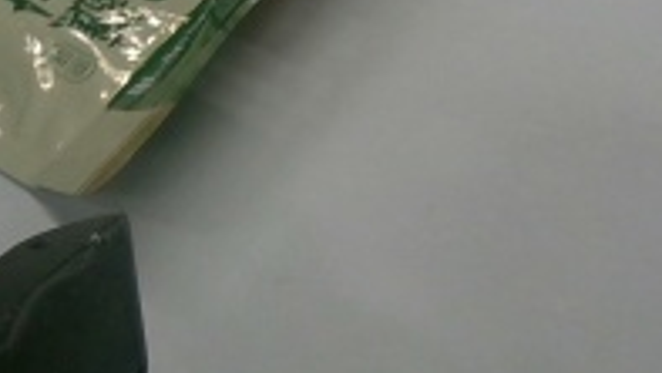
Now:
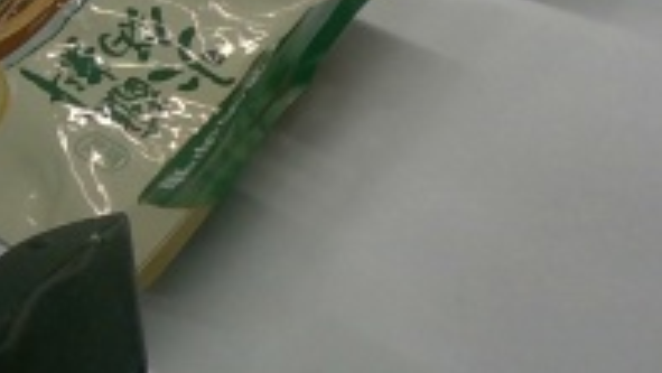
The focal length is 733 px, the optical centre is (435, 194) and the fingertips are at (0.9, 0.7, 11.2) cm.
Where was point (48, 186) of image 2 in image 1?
[14, 97]
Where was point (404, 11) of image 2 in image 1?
out of view
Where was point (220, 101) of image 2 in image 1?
[189, 11]
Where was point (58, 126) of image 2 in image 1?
[23, 35]
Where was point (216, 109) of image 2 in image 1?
[185, 18]
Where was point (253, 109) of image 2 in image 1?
[218, 17]
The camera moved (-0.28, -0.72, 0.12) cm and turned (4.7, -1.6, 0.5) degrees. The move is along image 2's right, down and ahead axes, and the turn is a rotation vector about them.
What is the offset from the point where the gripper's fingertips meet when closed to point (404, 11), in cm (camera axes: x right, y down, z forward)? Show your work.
In image 1: out of view, so can't triangulate
Depth ≈ 24.8 cm
Right of the camera = (x - centre x) * depth / focal length = (404 - 435) * 24.8 / 733 = -1.0 cm
Down from the camera = (y - centre y) * depth / focal length = (11 - 194) * 24.8 / 733 = -6.2 cm
From the fingertips = (right, down, depth) - fingertips = (-1.0, -6.2, 24.8) - (0.9, 0.7, 11.2) = (-1.9, -6.9, 13.6) cm
Would closing now pinch that exact spot? no
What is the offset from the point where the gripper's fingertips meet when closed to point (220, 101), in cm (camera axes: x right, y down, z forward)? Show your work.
In image 1: (189, 11)
Lens distortion: small
With the camera's turn undone = (189, 11) rotated by (-4.7, 1.6, -0.5) degrees = (214, 77)
Parallax in y = 77 - 101 = -24 px
Pixels from centre = 77 - 194 = -117 px
Depth = (focal length * move down - pixels from centre * move ahead) / parallax = (733 * (-0.72) - (-117) * 0.12) / (-24) = (-527.76 - (-14.04)) / (-24) = -513.72 / (-24) = 21.4 cm
Right of the camera = (x - centre x) * depth / focal length = (220 - 435) * 21.4 / 733 = -6.3 cm
Down from the camera = (y - centre y) * depth / focal length = (101 - 194) * 21.4 / 733 = -2.7 cm
From the fingertips = (right, down, depth) - fingertips = (-6.3, -2.7, 21.4) - (0.9, 0.7, 11.2) = (-7.2, -3.4, 10.2) cm
Would closing now pinch that exact spot? no
